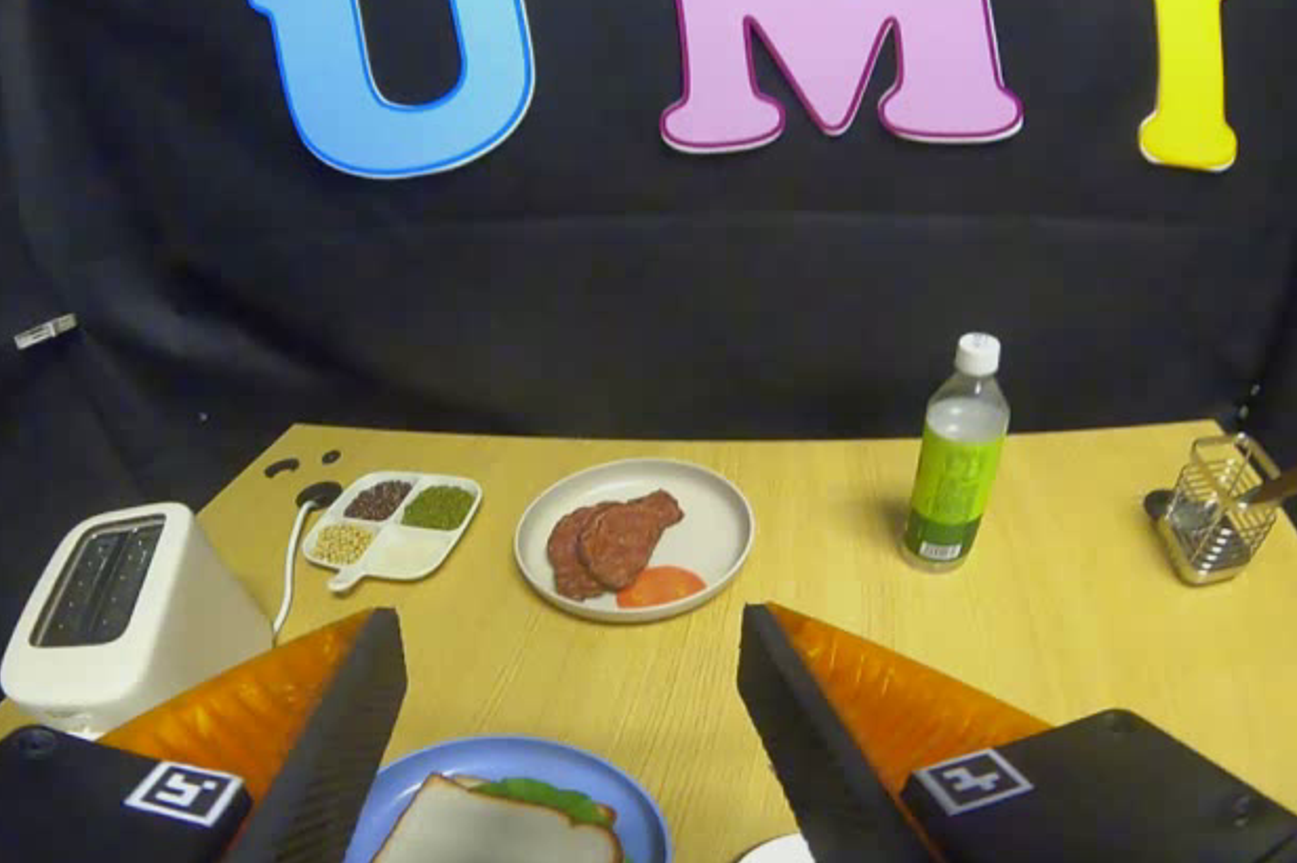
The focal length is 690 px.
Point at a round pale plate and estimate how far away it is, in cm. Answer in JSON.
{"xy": [702, 546], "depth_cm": 54.7}
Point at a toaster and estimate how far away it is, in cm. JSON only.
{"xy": [142, 619], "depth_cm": 32.3}
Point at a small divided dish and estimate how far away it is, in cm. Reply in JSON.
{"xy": [375, 535], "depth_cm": 61.5}
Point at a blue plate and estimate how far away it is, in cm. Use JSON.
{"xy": [544, 763], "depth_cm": 35.2}
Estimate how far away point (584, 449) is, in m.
0.73
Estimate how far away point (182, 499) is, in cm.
101.1
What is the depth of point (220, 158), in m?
0.76
